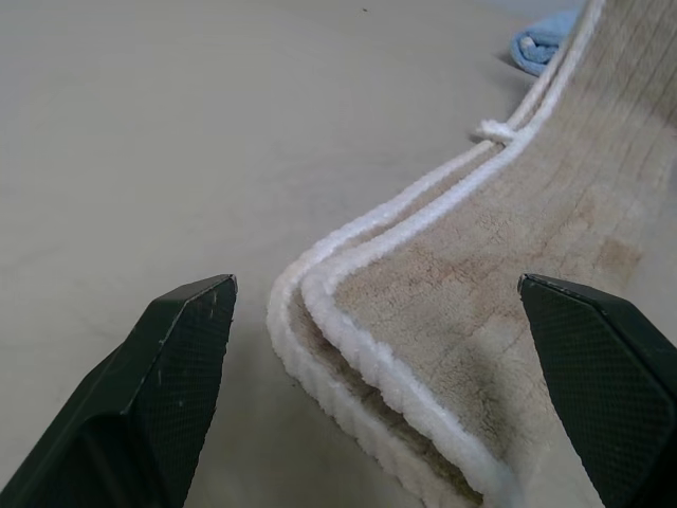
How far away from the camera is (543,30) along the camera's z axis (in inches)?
18.22

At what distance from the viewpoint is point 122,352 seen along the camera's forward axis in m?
0.064

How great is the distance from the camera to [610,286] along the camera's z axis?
0.188 metres

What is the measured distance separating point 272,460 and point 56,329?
0.089m

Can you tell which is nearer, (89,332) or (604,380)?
(604,380)

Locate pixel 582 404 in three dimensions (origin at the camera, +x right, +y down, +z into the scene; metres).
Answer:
(0.045, 0.028, 0.076)

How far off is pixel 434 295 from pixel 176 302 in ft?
0.328

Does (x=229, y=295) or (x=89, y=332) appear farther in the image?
(x=89, y=332)

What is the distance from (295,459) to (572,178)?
0.221 meters

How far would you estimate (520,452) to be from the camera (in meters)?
0.117

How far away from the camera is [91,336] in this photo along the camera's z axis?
143 mm

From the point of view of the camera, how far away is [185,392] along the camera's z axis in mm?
70

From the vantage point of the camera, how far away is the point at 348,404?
0.417ft

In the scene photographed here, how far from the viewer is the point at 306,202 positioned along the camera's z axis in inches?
8.45

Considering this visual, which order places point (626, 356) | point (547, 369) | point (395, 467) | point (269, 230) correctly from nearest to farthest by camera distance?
1. point (626, 356)
2. point (547, 369)
3. point (395, 467)
4. point (269, 230)

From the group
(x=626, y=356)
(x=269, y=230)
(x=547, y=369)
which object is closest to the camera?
(x=626, y=356)

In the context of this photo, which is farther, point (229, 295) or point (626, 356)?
point (229, 295)

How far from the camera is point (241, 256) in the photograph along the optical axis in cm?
17.7

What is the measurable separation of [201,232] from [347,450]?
0.374 ft

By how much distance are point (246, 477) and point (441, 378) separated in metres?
0.064

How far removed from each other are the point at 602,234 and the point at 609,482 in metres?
0.180

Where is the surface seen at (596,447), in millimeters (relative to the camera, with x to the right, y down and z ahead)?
(45, 34, 72)

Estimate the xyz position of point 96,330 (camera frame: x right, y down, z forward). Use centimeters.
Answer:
(-8.4, 2.6, 14.5)
